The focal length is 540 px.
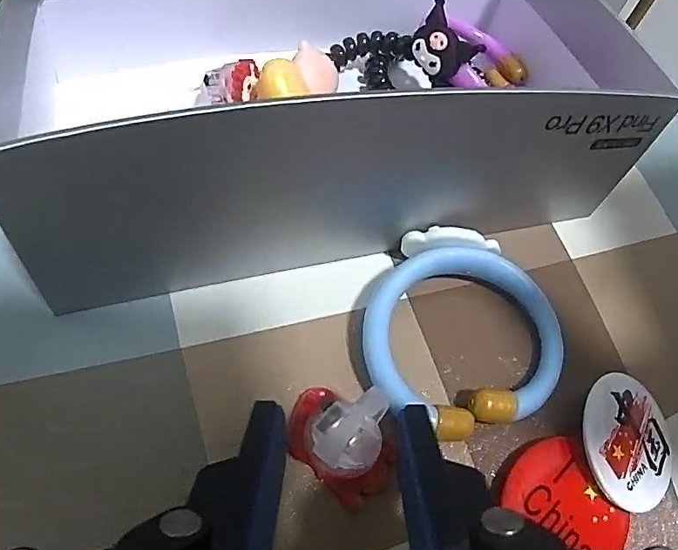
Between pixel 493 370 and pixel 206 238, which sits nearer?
pixel 206 238

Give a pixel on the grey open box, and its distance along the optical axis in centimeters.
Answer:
[302,211], 12.6 centimeters

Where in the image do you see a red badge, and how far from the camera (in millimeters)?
[557, 497], 121 millimeters

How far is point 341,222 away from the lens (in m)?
0.14

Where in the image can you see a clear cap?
(345, 464)

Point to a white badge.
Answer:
(630, 440)

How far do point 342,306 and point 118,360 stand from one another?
2.42 inches

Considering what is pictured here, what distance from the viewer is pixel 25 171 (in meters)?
0.08

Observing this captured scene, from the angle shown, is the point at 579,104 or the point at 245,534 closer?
the point at 245,534

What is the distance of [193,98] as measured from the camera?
17.5cm

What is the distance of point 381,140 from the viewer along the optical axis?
0.11m

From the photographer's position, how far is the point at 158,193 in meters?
0.10

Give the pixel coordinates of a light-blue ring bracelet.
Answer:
[547,341]

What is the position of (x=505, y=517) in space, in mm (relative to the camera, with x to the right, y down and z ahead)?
(27, 39, 77)

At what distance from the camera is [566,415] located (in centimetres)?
14.2

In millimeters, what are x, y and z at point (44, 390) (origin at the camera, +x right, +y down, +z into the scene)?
(-74, 29, 119)

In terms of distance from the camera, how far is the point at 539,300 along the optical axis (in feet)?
0.49

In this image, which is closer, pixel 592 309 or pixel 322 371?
pixel 322 371

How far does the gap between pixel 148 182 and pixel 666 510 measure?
0.551 ft

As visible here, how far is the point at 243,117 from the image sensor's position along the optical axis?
0.304ft

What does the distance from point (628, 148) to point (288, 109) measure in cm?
11.1

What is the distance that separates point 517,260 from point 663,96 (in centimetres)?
7.0
